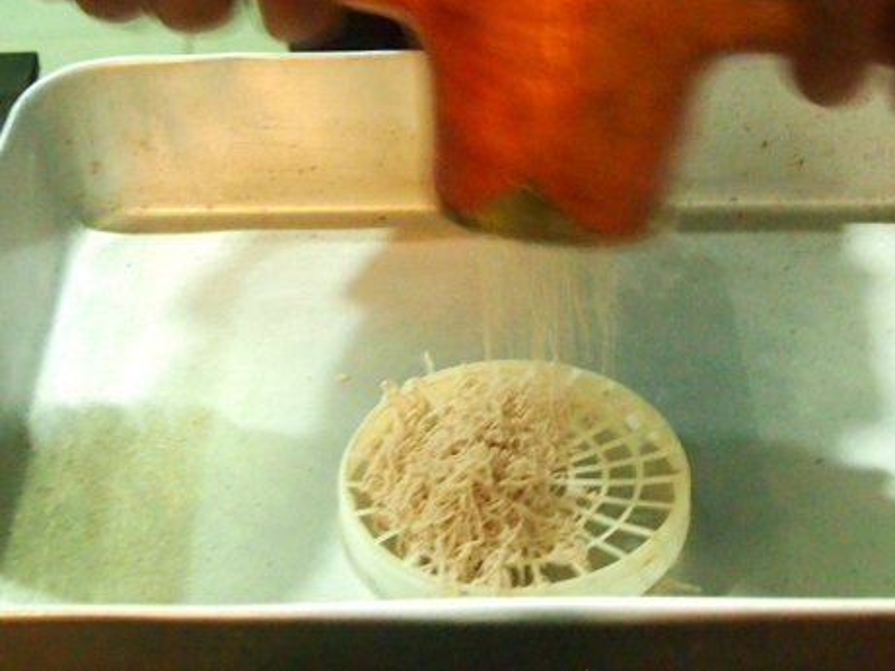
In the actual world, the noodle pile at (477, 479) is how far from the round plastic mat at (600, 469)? The vector from the noodle pile at (477, 479) to the round plastic mat at (600, 469) has a length of 5.0 cm.
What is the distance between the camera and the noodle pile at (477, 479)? The estimated depth of the noodle pile at (477, 479) from the camera is 76.7 cm.
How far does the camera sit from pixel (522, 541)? In this image, the depth of pixel (522, 541) is roughly 75.4 cm.
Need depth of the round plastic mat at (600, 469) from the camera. Relative to the camera, the round plastic mat at (600, 469) sits at a depth of 78.9 cm.
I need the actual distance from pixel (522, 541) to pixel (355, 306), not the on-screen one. The direct distance between pixel (522, 541) and pixel (355, 306) works out to 18.0 cm.
